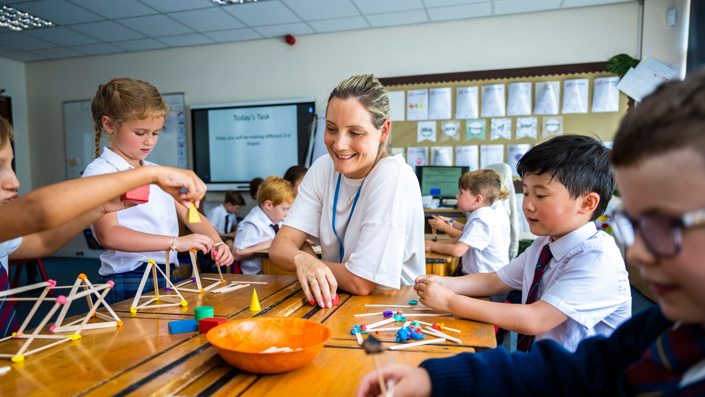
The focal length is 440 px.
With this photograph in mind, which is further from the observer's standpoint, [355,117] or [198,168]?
[198,168]

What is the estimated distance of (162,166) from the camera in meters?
0.87

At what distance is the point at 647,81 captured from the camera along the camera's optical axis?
4574mm

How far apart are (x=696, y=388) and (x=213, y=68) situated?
20.4 feet

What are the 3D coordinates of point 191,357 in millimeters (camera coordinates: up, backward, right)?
(-330, -909, -334)

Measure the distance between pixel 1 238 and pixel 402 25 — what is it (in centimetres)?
510

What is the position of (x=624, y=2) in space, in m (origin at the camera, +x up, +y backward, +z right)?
(2.08, -4.64, 2.88)

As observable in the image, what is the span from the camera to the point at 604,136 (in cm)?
472

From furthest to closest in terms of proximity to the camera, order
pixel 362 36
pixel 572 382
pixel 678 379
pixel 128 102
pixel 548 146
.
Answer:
pixel 362 36
pixel 128 102
pixel 548 146
pixel 572 382
pixel 678 379

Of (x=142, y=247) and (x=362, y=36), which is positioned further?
(x=362, y=36)

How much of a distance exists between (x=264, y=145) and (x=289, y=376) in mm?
5178

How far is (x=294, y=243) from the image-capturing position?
5.78 ft

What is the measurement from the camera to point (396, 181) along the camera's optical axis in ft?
4.97

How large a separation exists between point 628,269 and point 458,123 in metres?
2.37

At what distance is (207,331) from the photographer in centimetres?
108

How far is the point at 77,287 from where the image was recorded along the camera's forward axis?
104 cm

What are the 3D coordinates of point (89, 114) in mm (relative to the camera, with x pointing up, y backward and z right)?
(1251, -6516, -3929)

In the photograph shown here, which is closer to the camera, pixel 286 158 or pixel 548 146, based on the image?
pixel 548 146

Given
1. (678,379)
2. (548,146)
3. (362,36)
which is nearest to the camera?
(678,379)

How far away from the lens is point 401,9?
187 inches

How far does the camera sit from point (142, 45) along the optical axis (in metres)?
5.95

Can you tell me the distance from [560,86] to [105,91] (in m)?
4.61

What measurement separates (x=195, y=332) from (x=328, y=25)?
15.7 feet
